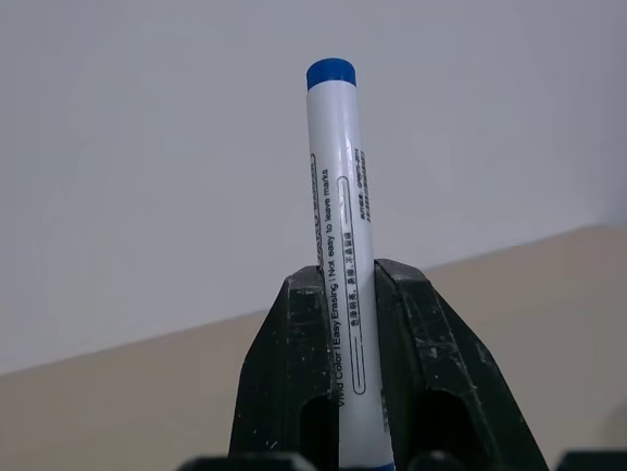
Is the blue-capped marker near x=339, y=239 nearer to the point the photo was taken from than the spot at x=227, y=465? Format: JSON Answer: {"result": false}
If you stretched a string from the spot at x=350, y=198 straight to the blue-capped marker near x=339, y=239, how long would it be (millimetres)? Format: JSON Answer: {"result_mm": 9}
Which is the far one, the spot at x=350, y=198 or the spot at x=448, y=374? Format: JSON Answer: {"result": "spot at x=350, y=198"}
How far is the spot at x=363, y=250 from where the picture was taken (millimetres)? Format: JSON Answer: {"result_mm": 90}
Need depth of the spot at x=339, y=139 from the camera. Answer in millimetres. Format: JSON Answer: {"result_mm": 95}
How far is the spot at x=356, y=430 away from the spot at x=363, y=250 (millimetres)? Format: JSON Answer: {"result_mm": 35}
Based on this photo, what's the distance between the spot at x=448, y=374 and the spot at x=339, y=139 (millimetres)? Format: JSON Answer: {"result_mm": 55}
